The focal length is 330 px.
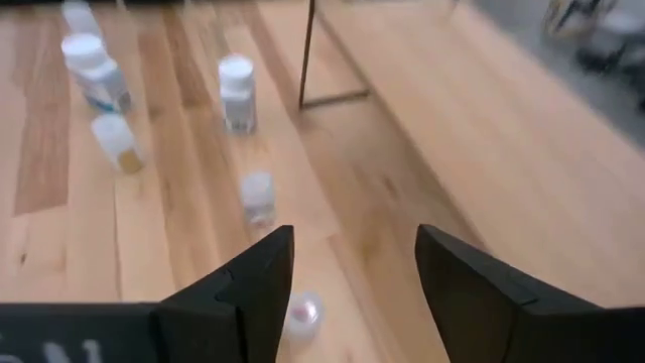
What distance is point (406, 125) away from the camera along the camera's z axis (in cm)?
25.9

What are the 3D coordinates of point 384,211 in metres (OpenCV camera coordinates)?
(0.069, 0.033, 0.384)

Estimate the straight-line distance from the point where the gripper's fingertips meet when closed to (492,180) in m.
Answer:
0.170

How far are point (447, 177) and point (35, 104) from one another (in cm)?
49.0

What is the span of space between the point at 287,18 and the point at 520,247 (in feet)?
1.841

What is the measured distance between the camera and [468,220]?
0.215 meters

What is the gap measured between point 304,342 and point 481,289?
10.06 inches

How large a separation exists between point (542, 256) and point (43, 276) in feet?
1.318

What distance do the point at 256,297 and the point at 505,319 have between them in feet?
0.161

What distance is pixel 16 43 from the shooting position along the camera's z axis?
465mm

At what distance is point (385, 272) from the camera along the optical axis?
34.0 centimetres

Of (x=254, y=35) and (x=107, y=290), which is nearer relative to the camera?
(x=107, y=290)

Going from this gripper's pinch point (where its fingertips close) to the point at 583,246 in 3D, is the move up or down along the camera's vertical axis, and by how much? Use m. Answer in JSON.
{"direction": "down", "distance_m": 0.023}

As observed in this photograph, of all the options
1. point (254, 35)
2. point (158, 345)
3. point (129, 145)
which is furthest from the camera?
point (254, 35)

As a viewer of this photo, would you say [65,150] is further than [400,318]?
Yes

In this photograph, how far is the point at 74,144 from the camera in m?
0.378

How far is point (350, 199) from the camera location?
38.7cm

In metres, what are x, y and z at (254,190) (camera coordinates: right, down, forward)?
(-0.068, 0.006, 0.312)

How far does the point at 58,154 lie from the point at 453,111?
0.421 m

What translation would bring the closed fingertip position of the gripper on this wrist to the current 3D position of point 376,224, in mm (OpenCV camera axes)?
(47, 28, 262)

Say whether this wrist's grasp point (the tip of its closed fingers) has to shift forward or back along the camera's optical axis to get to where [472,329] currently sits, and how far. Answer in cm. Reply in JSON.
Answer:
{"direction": "back", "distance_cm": 3.5}

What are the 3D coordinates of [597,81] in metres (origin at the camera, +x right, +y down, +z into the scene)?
(1.370, -0.515, 1.636)

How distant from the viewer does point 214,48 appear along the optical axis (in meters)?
0.520

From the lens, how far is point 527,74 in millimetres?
326

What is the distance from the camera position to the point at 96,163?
0.367m

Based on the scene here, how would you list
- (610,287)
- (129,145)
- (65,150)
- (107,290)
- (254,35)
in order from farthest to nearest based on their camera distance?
(254,35) → (65,150) → (129,145) → (107,290) → (610,287)
